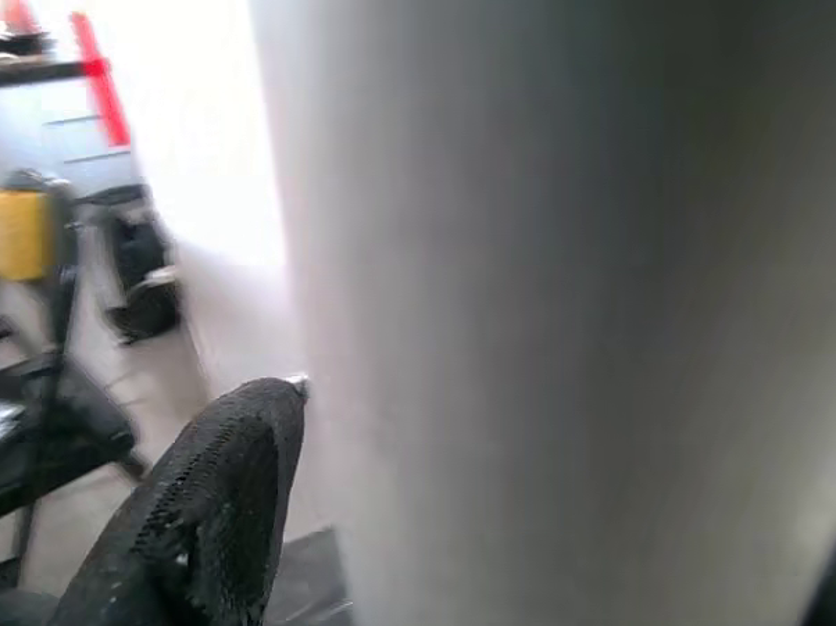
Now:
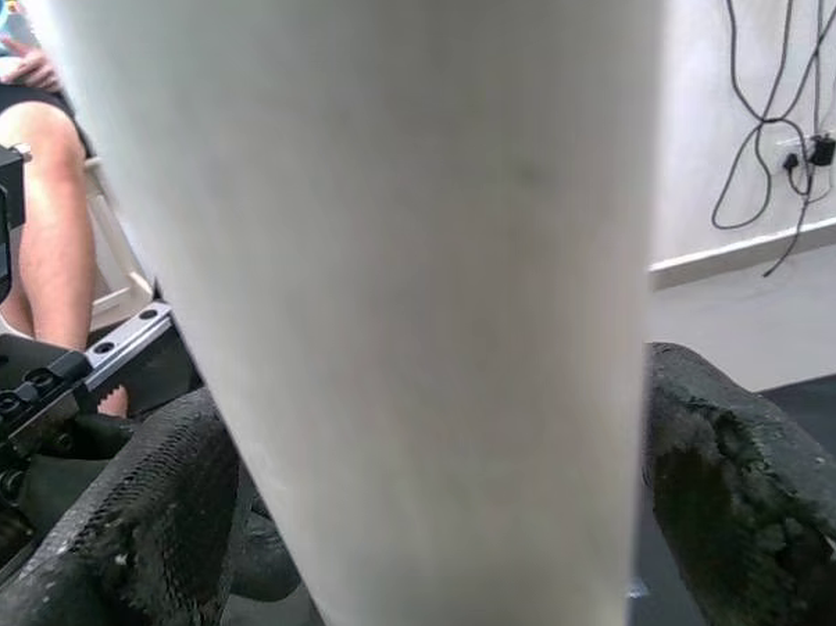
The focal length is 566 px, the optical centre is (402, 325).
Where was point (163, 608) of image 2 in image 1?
on the gripper
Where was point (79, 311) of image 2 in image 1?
out of view
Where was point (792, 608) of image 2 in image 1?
out of view
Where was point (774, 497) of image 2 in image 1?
out of view
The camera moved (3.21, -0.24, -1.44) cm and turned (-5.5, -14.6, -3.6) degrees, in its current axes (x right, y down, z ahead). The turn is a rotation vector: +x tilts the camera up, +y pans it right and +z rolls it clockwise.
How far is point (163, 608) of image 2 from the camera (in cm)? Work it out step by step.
Same point in image 1: it moves with the camera, so can't triangulate
Depth ≈ 6.2 cm
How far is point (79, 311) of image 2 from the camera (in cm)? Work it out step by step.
Same point in image 1: out of view, so can't triangulate
Depth ≈ 86.0 cm
